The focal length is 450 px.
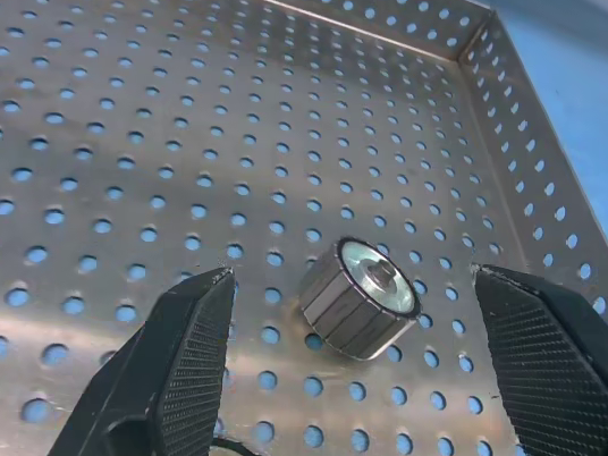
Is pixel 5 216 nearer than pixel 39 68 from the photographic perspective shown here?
Yes

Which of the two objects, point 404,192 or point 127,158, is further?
point 404,192

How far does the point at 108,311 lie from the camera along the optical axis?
0.516 feet

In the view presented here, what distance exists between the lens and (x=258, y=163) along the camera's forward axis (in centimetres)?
22.9

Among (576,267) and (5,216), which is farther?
(576,267)

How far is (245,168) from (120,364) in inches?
6.52

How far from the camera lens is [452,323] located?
209mm

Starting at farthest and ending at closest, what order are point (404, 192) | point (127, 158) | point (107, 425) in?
point (404, 192), point (127, 158), point (107, 425)

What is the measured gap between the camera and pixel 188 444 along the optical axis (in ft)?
0.232

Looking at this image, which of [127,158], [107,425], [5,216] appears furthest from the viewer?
[127,158]

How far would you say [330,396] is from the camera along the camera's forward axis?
0.166 m

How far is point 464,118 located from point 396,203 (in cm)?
10.7

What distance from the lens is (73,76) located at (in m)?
0.221

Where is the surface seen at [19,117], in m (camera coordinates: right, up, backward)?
(-0.126, 0.049, -0.195)

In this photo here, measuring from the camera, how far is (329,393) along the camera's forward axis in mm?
167

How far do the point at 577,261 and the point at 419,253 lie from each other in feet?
0.257

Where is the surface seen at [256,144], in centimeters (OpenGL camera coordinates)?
(-2.5, 4.4, -23.7)

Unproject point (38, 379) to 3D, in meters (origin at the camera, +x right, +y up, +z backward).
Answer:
(-0.082, -0.047, -0.136)

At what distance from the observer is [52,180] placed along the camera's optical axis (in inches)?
7.14

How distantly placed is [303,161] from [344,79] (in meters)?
0.082

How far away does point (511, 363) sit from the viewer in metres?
0.087

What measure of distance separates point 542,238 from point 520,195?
0.033 metres

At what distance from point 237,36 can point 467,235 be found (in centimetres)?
18.5
